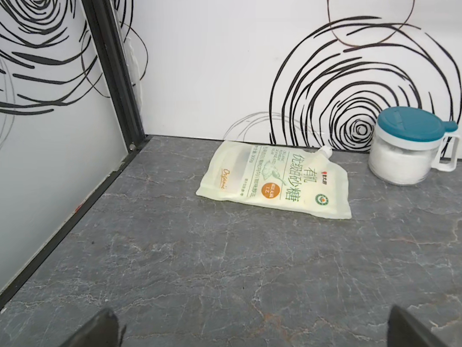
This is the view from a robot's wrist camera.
Q: If you extend the line from the teal lid through the white pouch beyond the white pouch, does it keep heading left or right horizontally?
A: Left.
Q: If the teal lid were pushed a little toward the right edge of the frame, would it get farther from the centre?
A: Yes.
